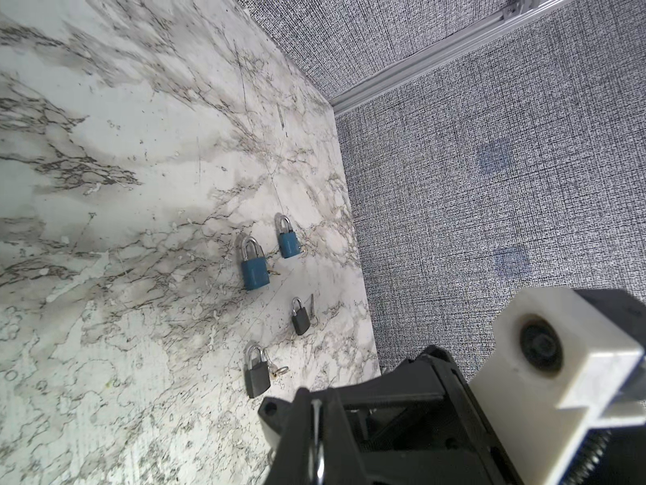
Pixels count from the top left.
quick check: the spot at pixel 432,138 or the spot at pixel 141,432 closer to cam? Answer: the spot at pixel 141,432
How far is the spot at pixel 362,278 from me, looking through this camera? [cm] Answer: 70.7cm
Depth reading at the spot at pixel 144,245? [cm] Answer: 23.2cm
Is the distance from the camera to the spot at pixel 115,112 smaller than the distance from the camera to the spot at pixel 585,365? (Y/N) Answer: N
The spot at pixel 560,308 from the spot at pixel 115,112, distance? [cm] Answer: 32.6cm
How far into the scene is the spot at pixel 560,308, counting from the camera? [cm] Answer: 10.0cm
